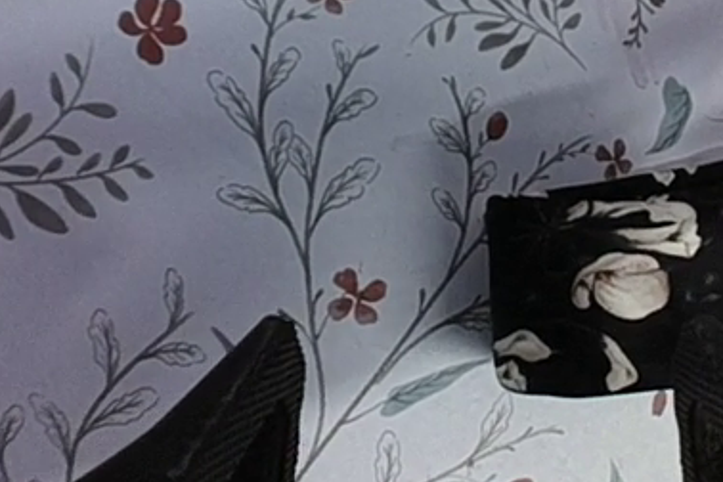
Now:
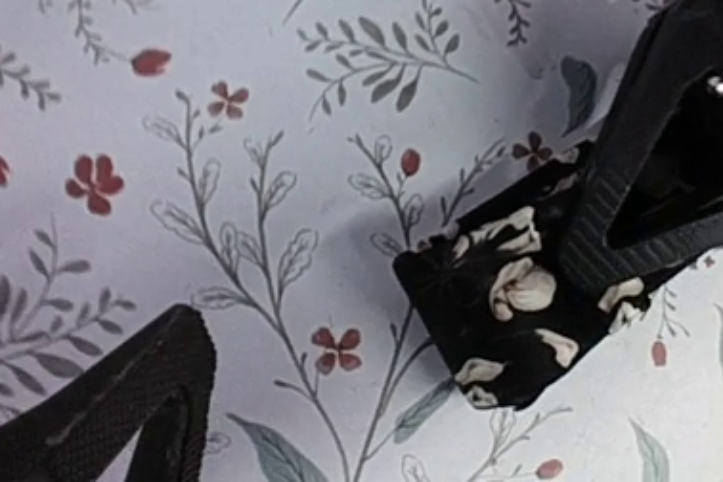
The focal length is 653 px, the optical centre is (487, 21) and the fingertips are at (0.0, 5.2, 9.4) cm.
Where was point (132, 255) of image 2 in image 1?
[169, 119]
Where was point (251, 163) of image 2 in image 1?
[334, 67]
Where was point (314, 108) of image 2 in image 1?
[418, 33]
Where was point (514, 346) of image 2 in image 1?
[573, 338]
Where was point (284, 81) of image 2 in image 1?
out of view
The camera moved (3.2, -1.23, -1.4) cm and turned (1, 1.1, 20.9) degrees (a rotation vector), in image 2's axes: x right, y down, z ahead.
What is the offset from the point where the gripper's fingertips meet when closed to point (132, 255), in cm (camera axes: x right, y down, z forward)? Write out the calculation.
Match in image 1: (169, 119)
Lens distortion: too large to triangulate
Estimated depth: about 14.8 cm
Right of the camera: about -9.4 cm
Down from the camera: about 6.2 cm
Offset = (right, down, depth) - fingertips = (-9.4, 6.2, 14.8) - (0.0, 5.2, 9.4) = (-9.4, 1.0, 5.4) cm
Between the fingers? no
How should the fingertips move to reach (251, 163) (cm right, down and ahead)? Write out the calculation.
Match in image 1: (334, 67)
Lens distortion: too large to triangulate
Estimated depth: about 17.0 cm
Right of the camera: about -6.5 cm
Down from the camera: about 3.9 cm
Offset = (right, down, depth) - fingertips = (-6.5, 3.9, 17.0) - (0.0, 5.2, 9.4) = (-6.5, -1.3, 7.6) cm
Between the fingers? no
